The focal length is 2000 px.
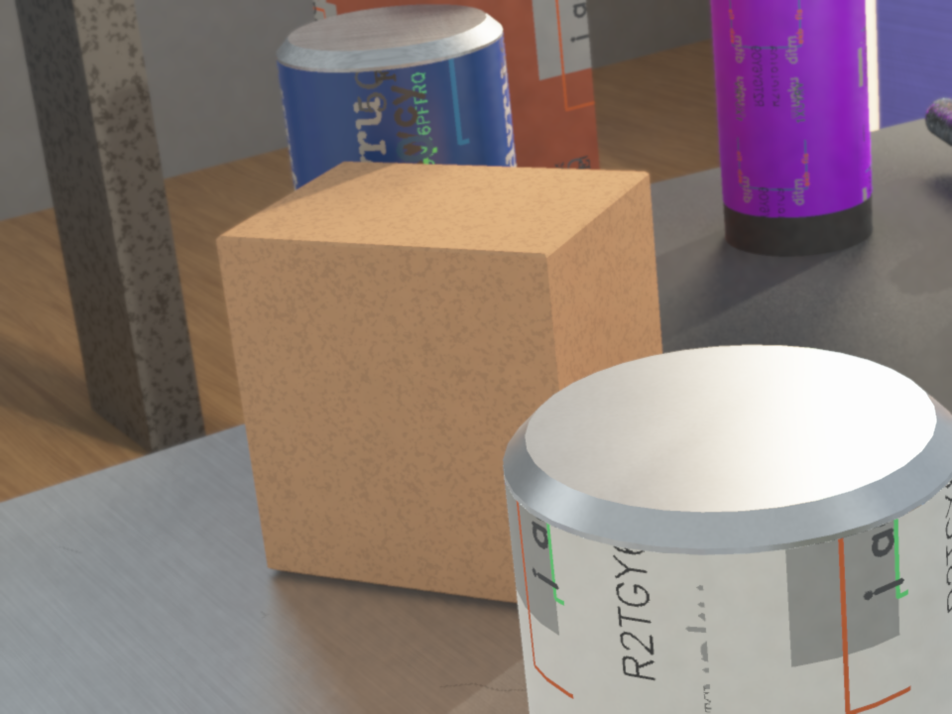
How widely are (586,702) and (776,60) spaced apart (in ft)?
1.391

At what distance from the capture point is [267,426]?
1.689 feet

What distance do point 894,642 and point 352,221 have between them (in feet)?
0.756

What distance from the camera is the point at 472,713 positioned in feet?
1.500

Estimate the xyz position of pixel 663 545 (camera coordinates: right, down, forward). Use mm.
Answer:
(28, 28, 294)

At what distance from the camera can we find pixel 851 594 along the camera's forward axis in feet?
0.973

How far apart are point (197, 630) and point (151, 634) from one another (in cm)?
1.2

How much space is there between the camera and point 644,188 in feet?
1.678

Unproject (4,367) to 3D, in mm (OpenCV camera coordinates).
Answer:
(-747, 16, 3163)

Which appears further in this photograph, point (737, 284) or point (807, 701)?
point (737, 284)

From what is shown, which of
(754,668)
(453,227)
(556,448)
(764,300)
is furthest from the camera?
(764,300)

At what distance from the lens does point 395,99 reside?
1.811ft

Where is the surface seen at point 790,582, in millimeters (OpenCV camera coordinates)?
(46, 33, 293)

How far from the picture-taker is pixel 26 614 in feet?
1.724

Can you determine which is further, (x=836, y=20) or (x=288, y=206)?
(x=836, y=20)

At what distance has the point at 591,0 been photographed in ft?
14.988

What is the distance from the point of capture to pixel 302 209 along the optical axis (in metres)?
0.513

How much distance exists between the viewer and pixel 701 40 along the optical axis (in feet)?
15.645

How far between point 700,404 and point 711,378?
0.036 feet

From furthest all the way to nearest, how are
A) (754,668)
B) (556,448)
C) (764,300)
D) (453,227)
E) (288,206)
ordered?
(764,300) > (288,206) > (453,227) > (556,448) > (754,668)

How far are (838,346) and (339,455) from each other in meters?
0.202

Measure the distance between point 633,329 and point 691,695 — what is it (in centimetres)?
21.8

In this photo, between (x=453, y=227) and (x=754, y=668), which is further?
(x=453, y=227)
